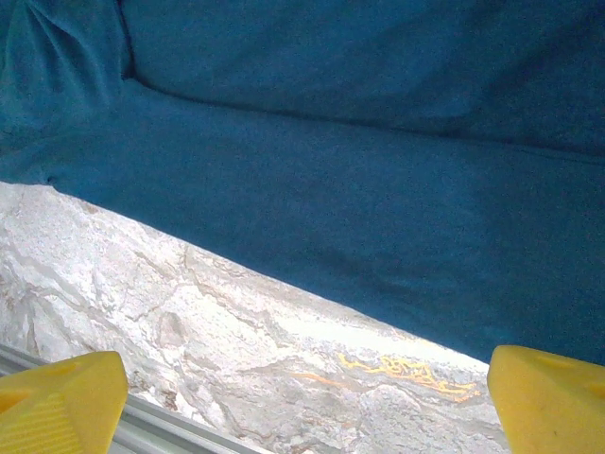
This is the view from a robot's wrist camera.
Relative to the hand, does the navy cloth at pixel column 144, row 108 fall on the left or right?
left
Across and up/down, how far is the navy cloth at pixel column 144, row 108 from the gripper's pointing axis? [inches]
left by 4.7 inches / up by 1.4 inches
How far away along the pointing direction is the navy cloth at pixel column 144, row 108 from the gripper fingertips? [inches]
approx. 8.5 inches
